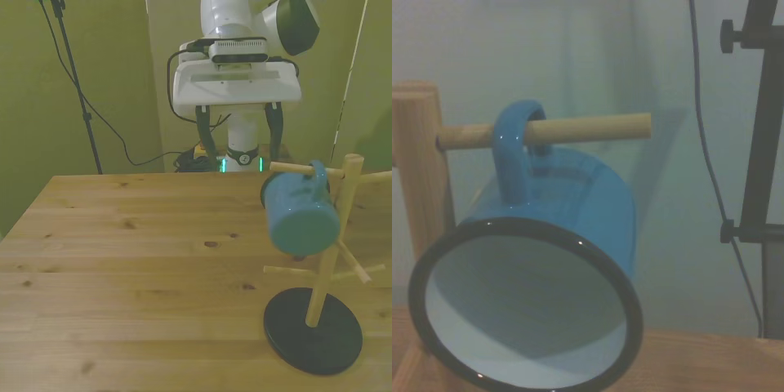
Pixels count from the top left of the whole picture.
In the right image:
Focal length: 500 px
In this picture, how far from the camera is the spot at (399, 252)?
84.0 centimetres.
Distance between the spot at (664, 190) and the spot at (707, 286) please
20.0 centimetres.
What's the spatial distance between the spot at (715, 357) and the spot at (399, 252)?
56.1 centimetres.
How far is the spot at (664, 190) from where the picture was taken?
76.0 centimetres.
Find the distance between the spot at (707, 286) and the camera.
84.3 centimetres.
